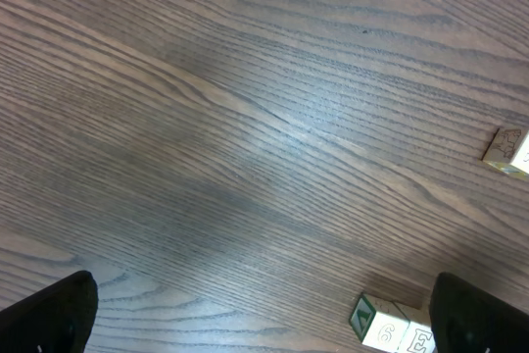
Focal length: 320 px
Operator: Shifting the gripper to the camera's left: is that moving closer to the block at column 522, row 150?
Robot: no
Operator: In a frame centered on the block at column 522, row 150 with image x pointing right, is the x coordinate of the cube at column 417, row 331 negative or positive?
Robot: negative
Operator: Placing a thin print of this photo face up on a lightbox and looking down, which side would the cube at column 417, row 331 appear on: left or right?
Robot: right
